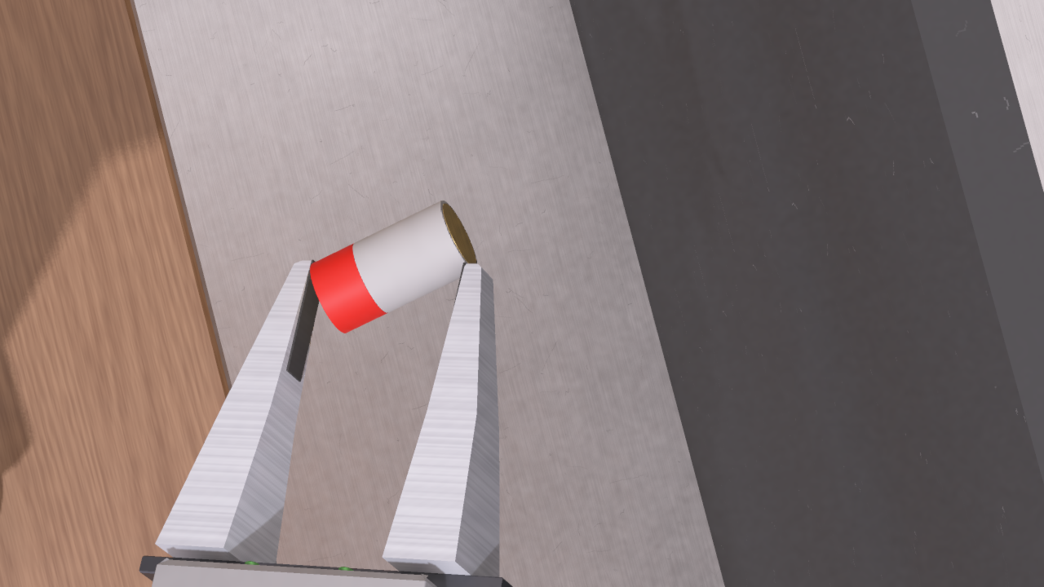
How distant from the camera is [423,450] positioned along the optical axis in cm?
115.4

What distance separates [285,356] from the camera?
119.5 centimetres

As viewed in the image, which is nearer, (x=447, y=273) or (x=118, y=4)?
(x=447, y=273)

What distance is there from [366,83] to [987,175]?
143.5 cm

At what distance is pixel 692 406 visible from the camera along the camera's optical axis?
2.18 metres

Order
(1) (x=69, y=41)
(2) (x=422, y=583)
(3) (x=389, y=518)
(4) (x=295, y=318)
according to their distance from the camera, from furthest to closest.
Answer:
(3) (x=389, y=518)
(1) (x=69, y=41)
(4) (x=295, y=318)
(2) (x=422, y=583)

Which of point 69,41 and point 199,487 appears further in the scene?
point 69,41

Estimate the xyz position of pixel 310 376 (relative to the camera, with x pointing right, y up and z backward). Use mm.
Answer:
(-137, -53, -2326)

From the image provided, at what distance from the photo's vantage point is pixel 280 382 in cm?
119.3

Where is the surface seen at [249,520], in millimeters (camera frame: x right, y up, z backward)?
(-89, -74, -1175)

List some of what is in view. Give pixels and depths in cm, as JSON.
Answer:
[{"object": "battery", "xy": [392, 267], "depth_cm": 118.8}]

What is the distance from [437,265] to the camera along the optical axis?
1187 millimetres

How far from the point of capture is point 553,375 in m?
2.33

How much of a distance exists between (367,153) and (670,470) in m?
0.28

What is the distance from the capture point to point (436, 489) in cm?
114.3

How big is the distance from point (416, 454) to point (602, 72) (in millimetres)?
1076

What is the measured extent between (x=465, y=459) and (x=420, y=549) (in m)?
0.03

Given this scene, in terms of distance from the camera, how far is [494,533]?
115.7cm
